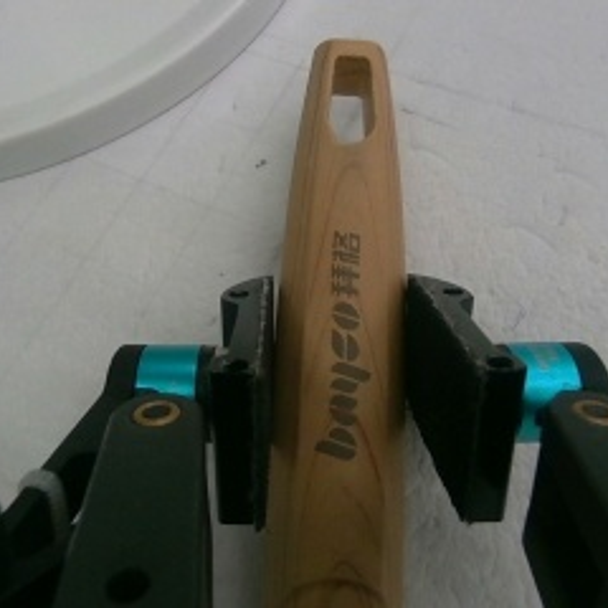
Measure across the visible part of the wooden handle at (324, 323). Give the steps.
Actual span ≈ 1.9 cm
Edges: (278, 323), (402, 325)
Span in the image = √((402 - 278)² + (325 - 323)²) = 124 px
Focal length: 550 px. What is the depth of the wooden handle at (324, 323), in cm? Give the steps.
Depth = focal length × actual span / span in the image = 550 × 1.9 / 124 = 8.4 cm
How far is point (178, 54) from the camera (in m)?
0.134
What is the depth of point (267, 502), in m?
0.077
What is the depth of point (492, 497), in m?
0.072
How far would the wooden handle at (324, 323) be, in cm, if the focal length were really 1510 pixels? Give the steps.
Depth = focal length × actual span / span in the image = 1510 × 1.9 / 124 = 23.1 cm
